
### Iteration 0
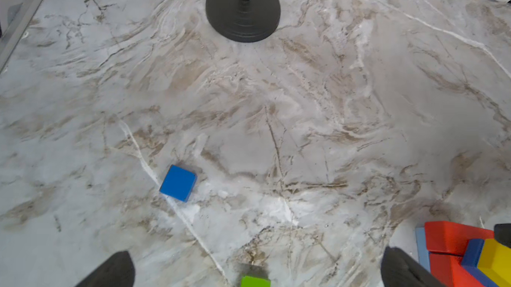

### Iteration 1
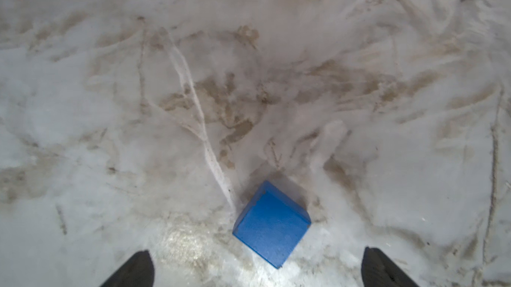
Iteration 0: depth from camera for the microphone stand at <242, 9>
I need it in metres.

0.372 m

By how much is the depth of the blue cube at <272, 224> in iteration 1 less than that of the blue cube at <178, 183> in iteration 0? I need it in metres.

0.146 m

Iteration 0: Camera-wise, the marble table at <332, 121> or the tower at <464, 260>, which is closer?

the tower

